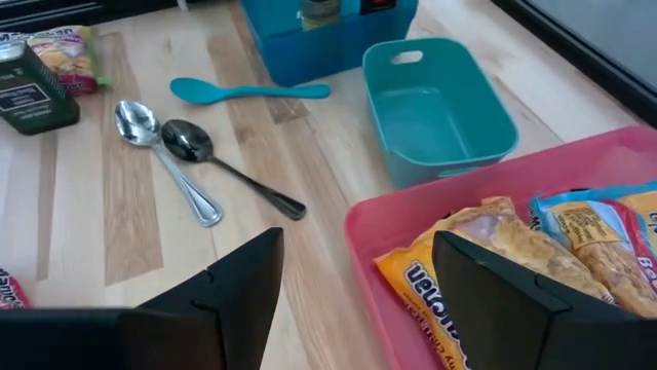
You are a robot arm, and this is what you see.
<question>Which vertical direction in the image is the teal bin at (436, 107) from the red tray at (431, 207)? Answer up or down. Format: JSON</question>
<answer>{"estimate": "up"}</answer>
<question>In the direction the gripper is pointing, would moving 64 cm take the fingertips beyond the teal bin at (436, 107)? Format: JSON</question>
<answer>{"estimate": true}</answer>
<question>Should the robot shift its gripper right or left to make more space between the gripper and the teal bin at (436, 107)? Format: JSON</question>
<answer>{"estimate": "left"}</answer>
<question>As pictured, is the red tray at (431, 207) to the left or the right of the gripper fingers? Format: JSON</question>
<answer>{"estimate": "right"}</answer>
